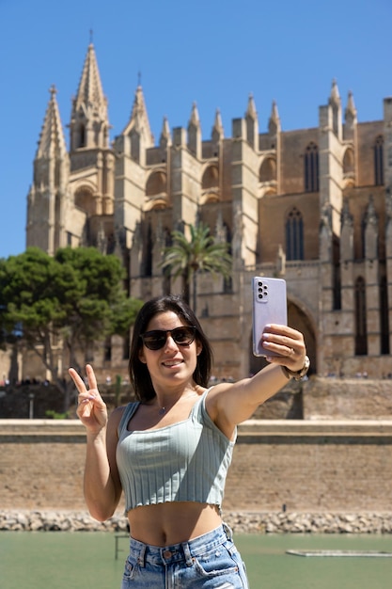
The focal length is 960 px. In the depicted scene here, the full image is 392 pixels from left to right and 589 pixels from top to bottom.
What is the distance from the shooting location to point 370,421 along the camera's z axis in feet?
82.0

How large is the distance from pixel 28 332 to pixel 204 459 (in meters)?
35.6

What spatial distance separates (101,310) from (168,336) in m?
35.0

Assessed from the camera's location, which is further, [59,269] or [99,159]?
[99,159]

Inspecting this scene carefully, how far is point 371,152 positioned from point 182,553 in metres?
49.5

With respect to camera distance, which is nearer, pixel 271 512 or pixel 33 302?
pixel 271 512

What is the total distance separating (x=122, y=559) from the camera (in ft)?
63.4

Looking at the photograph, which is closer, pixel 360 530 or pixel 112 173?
pixel 360 530

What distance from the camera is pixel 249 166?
47.8 m

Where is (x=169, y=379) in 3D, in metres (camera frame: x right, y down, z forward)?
(-0.10, 0.31, 3.52)

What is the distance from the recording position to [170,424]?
341 cm

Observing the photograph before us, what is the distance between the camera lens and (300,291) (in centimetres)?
4341

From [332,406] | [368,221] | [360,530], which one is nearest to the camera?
[360,530]

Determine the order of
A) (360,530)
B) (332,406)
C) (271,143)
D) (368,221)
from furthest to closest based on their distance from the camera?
(271,143) → (368,221) → (332,406) → (360,530)

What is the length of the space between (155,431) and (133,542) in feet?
1.29

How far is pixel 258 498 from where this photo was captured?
2384 centimetres

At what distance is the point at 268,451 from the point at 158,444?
21434mm

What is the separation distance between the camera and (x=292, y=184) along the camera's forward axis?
5306cm

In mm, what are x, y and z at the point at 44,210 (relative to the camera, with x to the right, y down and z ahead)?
(-7645, -4250, 48594)

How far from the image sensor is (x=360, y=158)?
51.2 metres

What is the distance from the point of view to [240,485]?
24109 millimetres

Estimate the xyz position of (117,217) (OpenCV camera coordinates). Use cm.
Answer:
(-401, -389, 4888)

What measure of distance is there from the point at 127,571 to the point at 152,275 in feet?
143
